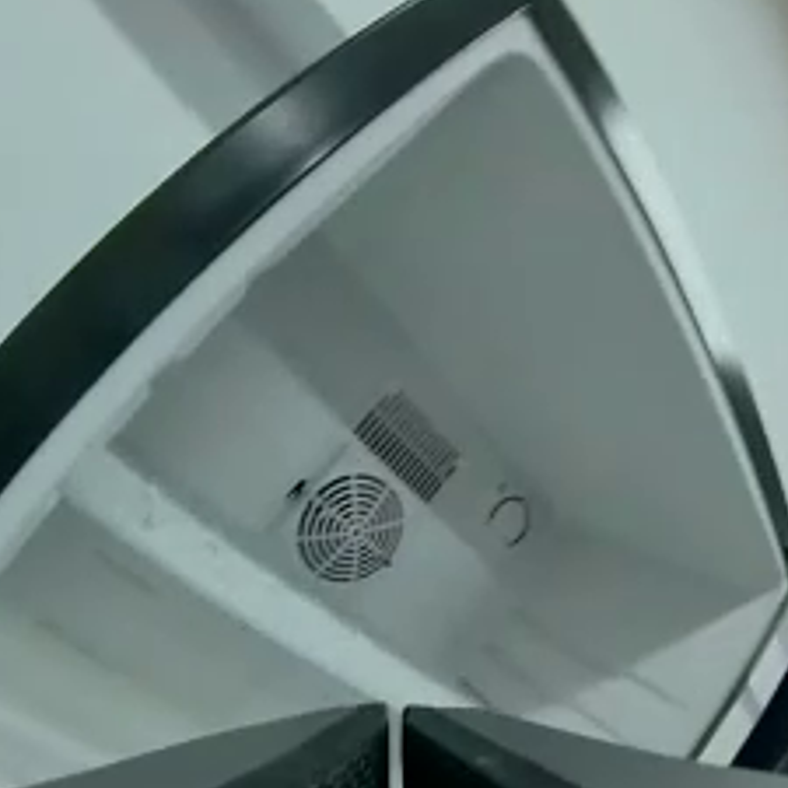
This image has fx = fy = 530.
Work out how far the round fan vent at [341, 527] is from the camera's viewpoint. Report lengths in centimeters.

Roughly 35.9 cm

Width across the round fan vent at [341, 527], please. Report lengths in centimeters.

Roughly 7.6 cm

